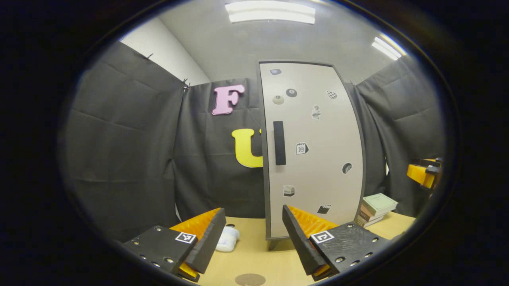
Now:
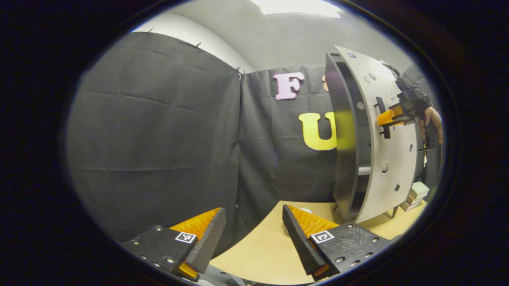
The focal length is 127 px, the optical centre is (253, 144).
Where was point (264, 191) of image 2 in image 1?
[202, 207]
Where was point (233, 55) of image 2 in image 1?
[187, 65]
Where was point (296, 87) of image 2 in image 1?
[234, 101]
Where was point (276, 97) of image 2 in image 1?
[213, 112]
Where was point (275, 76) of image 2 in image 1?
[216, 89]
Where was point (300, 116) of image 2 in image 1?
[233, 133]
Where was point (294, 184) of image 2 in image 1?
[229, 201]
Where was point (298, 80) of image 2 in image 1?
[237, 93]
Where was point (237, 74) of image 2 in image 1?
[183, 87]
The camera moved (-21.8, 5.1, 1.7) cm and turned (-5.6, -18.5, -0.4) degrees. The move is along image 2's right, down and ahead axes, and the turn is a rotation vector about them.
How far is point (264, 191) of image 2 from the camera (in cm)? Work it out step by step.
Match in image 1: (202, 207)
Lens distortion: too large to triangulate
Depth by eye ≈ 100.5 cm
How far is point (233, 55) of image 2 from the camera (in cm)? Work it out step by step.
Match in image 1: (187, 65)
Lens distortion: too large to triangulate
Depth by eye ≈ 182.7 cm
